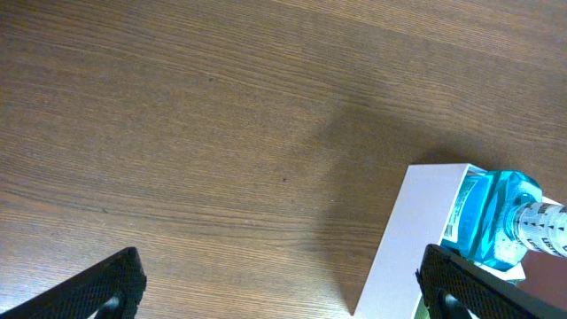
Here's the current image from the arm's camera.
If the end effector wanted to touch the box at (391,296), how should it shift along each of its own axes? Roughly is fine. Reply in plain English.
Expressed in the hand's own frame, the displacement to the box is 11cm right, 17cm down and 13cm forward.
Report fingertip-to-small Listerine bottle range. Roughly is fine. Reply in plain English.
The small Listerine bottle is located 20cm from the end effector's fingertips.
